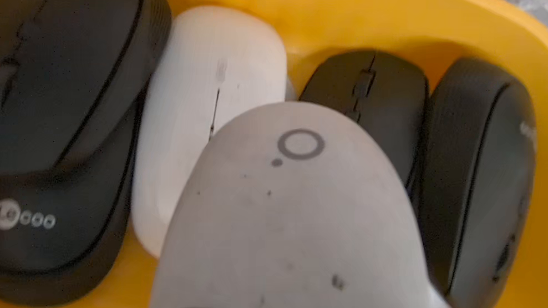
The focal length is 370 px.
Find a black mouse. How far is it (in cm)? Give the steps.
Position in the image: (478, 141)
Opposite edges: (420, 182), (530, 195)
Apparent size = √((530 - 420)² + (195 - 182)²) = 111 px
Real size ≈ 4.1 cm
Distance from the camera = focal length × real size / apparent size = 370 × 4.1 / 111 = 13.7 cm
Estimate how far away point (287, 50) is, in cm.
18.5
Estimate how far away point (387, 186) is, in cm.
8.0
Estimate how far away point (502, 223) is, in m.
0.139
